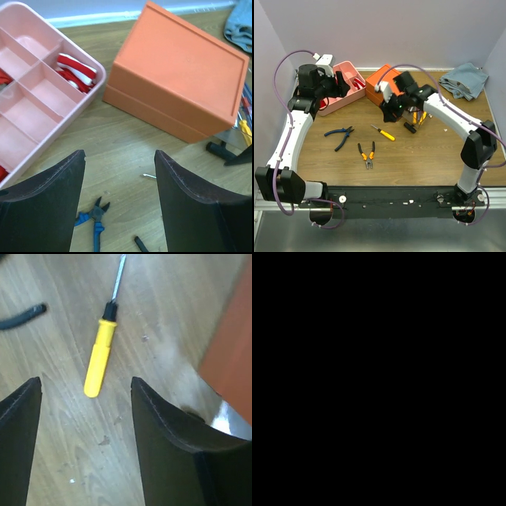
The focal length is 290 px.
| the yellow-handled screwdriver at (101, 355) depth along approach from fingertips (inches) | 3.8 |
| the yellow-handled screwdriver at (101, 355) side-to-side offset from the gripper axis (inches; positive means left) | -0.4 |
